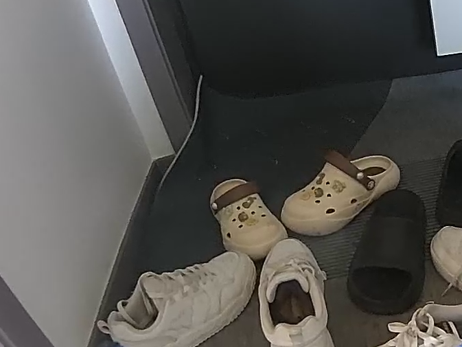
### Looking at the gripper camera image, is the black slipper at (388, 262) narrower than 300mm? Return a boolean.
True

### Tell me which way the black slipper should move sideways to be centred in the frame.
left

